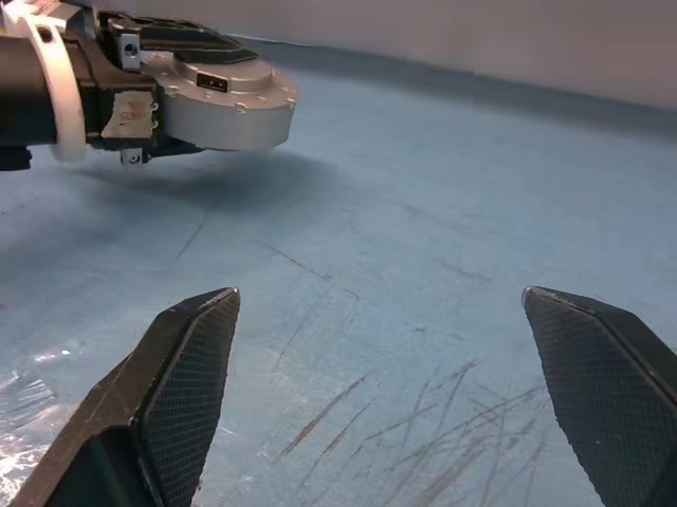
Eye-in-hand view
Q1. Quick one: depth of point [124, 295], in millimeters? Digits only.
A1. 202

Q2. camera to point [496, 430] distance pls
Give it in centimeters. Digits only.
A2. 15.4

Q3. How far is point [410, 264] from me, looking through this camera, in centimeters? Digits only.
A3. 23.0

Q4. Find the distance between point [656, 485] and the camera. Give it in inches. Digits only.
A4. 2.5

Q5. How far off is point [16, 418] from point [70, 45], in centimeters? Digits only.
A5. 17.2

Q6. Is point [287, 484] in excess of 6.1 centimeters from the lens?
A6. Yes

